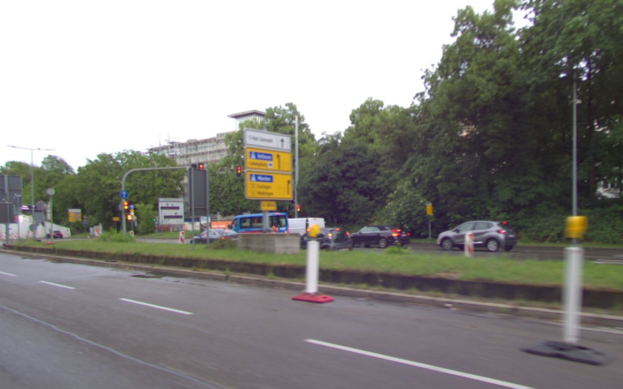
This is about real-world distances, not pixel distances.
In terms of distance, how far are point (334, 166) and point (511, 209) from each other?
16.4 m

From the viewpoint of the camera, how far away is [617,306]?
22.7 feet

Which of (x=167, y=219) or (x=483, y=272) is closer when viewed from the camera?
(x=483, y=272)

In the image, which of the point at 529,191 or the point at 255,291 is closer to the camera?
the point at 255,291

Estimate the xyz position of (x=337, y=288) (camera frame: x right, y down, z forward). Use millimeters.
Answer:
(634, 2214, 10962)

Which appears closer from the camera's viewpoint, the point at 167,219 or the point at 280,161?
the point at 280,161

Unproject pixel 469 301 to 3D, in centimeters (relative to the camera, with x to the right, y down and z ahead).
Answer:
(304, 200, 850)

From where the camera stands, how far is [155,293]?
12004mm

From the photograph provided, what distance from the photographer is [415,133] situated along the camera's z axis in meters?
36.7

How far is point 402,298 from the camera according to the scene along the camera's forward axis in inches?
366

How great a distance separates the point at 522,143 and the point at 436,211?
24.1 feet

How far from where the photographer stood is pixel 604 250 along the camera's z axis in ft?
75.2

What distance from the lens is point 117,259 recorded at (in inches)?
829

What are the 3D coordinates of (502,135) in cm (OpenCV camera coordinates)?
(1221, -366, 2853)

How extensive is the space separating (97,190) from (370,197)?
56358mm

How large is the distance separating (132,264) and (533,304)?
16.9 m

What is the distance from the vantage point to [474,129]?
107ft

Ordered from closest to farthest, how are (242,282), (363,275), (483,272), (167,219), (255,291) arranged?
(483,272)
(363,275)
(255,291)
(242,282)
(167,219)

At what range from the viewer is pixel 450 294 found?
911cm

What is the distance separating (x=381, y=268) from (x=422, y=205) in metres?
22.5

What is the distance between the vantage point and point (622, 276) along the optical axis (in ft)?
27.6

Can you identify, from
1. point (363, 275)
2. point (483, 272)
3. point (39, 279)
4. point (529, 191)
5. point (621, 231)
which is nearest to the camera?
point (483, 272)

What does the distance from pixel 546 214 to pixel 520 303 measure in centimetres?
2444
